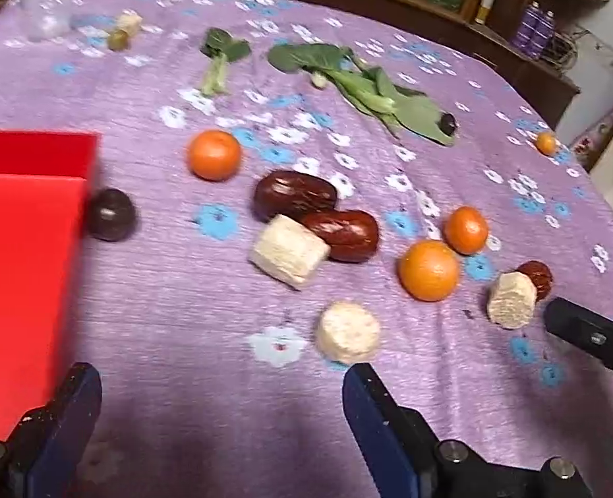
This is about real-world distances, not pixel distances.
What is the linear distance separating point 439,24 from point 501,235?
1.30 metres

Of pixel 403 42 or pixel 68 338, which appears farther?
pixel 403 42

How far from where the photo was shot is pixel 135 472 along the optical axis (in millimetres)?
126

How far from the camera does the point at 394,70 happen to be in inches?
19.51

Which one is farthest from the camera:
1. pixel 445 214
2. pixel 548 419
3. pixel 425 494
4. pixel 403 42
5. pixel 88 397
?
pixel 403 42

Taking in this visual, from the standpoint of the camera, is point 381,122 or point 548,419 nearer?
point 548,419

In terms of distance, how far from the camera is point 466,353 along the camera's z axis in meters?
0.21

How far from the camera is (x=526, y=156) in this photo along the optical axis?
0.45 metres

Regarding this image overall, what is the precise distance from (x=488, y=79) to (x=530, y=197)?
14.47 inches

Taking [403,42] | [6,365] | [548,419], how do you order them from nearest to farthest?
1. [6,365]
2. [548,419]
3. [403,42]

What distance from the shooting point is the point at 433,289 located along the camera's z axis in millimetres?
217

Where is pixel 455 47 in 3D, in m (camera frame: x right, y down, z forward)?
(0.608, -0.759, 1.350)

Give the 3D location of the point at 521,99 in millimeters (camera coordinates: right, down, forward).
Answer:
(393, -258, 614)

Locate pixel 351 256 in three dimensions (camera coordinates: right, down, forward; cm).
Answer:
(2.5, 0.4, 22.2)

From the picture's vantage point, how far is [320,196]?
0.744ft

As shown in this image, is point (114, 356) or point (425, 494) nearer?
point (425, 494)

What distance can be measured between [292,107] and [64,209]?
202 mm

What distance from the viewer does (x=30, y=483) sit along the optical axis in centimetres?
5.3

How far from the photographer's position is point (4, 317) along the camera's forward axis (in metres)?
0.14

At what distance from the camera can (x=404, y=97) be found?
16.93 inches

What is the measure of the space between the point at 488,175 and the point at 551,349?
0.19m

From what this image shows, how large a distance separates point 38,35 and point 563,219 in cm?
60.1

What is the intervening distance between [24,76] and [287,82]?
0.25 m
